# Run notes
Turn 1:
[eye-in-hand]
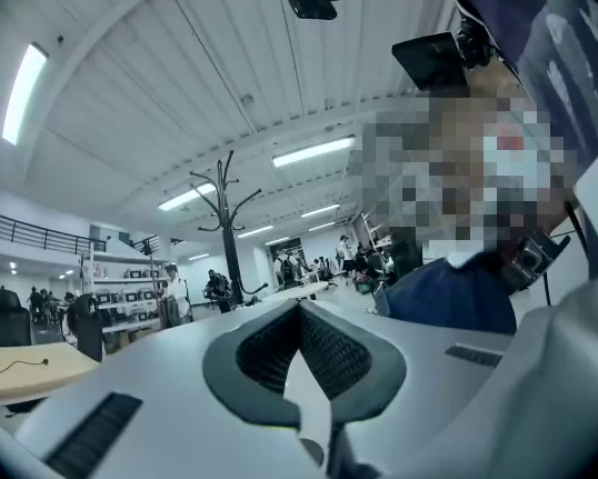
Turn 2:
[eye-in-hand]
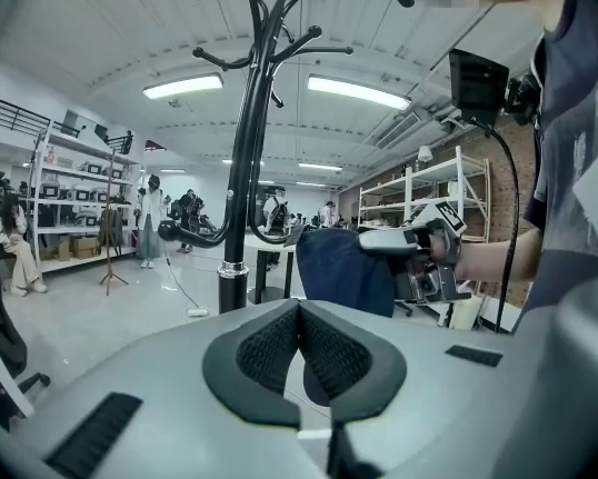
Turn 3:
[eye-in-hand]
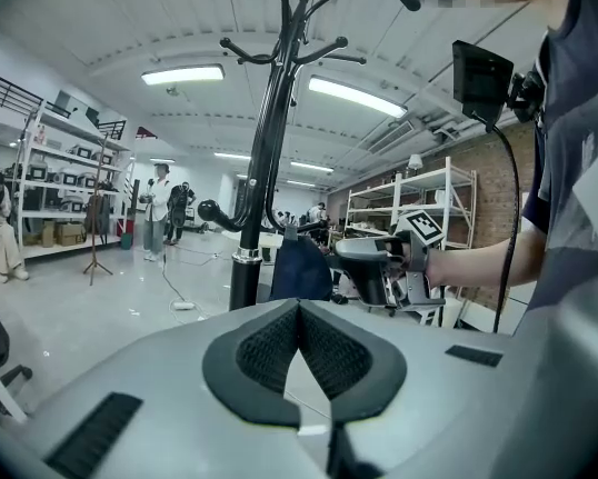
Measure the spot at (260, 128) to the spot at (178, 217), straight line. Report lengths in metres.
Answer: approx. 3.95 m
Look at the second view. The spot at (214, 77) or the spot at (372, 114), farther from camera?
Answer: the spot at (372, 114)
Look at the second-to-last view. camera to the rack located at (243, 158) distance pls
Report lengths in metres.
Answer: approx. 0.24 m
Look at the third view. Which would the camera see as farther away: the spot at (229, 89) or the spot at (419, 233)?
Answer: the spot at (229, 89)
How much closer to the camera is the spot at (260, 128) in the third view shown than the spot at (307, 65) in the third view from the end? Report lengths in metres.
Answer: 0.92 m
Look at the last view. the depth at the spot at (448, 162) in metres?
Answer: approx. 1.41 m
